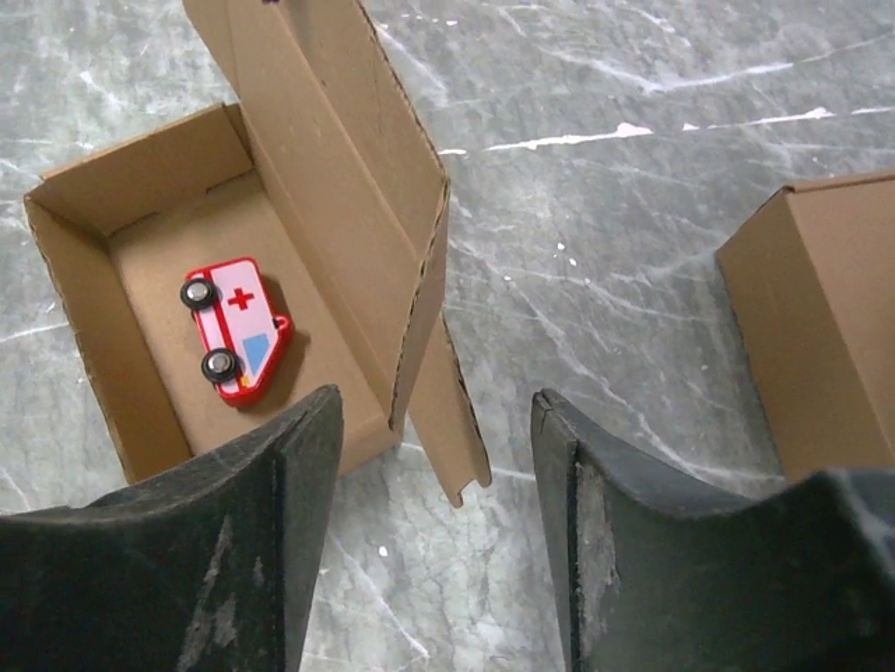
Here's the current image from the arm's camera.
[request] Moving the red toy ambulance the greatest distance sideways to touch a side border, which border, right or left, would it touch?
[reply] Right
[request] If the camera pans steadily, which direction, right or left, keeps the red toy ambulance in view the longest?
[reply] Left
